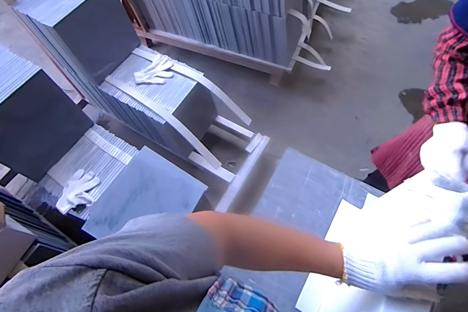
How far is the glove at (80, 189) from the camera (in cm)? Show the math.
Edge pixels: (83, 169), (62, 214)
True size ~ 17.8 cm
Size in the image = sqrt((83 - 62)**2 + (214 - 169)**2) = 50 px
Focal length ~ 270 px
Depth = focal length * true size / size in the image = 270 * 17.8 / 50 = 96.1 cm
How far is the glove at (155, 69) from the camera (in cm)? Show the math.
Edge pixels: (136, 83), (169, 57)
True size ~ 19.0 cm
Size in the image = sqrt((169 - 136)**2 + (83 - 57)**2) = 42 px
Depth = focal length * true size / size in the image = 270 * 19.0 / 42 = 122.1 cm
